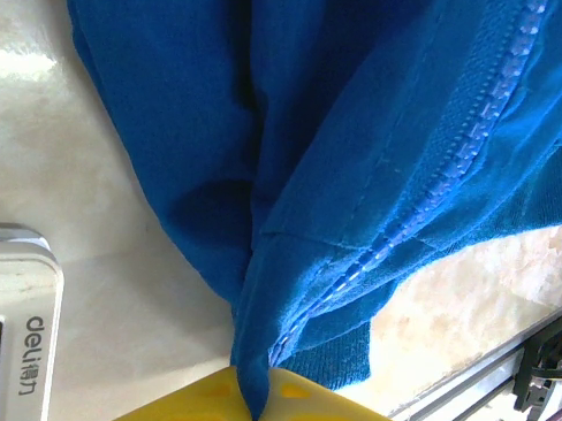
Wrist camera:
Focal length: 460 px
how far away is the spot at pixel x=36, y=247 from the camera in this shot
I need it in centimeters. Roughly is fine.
8 centimetres

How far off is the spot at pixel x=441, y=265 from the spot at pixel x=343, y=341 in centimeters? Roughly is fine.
10 centimetres

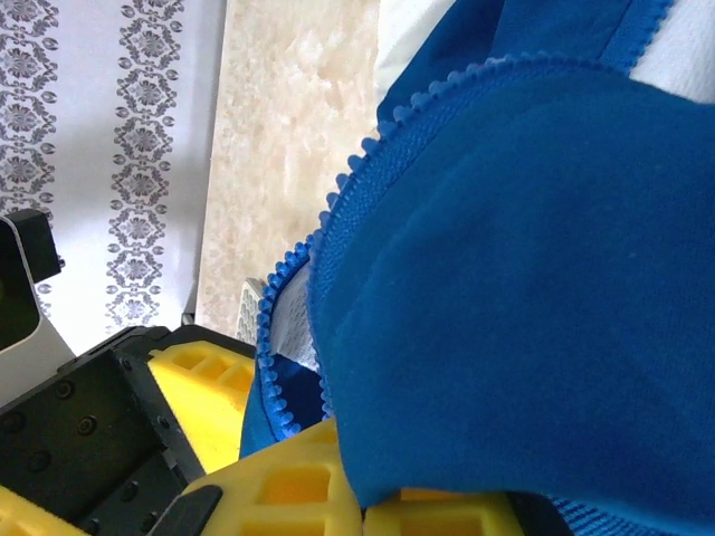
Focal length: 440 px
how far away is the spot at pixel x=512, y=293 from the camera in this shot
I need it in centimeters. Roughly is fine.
7 centimetres

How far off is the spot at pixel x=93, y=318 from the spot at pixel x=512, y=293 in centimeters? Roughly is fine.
67 centimetres

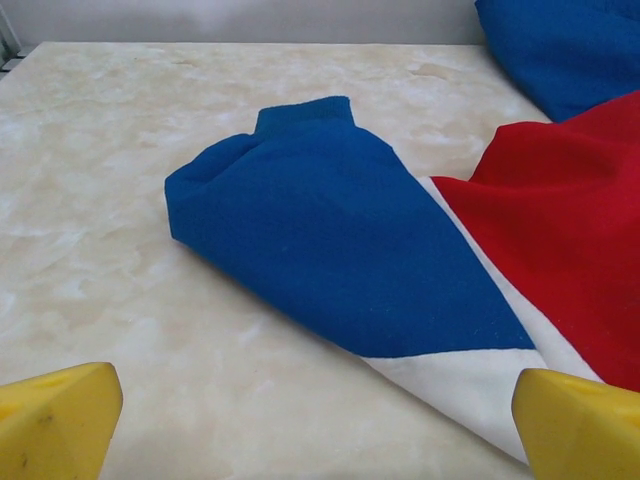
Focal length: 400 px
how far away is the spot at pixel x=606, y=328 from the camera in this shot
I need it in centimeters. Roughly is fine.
15 centimetres

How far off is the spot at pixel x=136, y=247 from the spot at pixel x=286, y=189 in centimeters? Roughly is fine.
9 centimetres

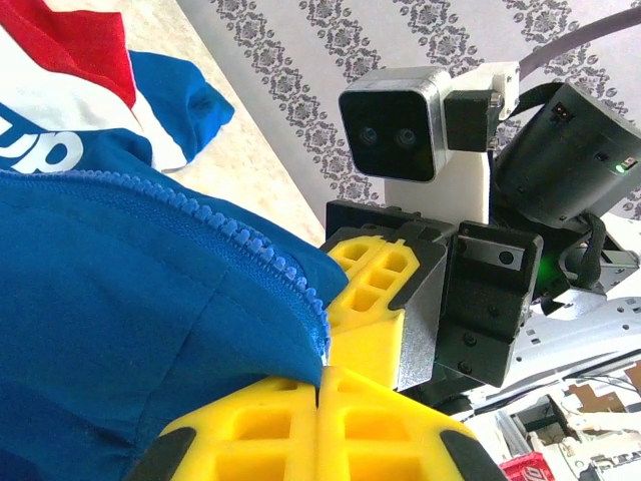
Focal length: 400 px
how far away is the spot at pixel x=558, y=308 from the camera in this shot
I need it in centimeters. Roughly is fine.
26 centimetres

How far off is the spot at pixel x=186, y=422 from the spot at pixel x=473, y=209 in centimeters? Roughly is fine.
15 centimetres

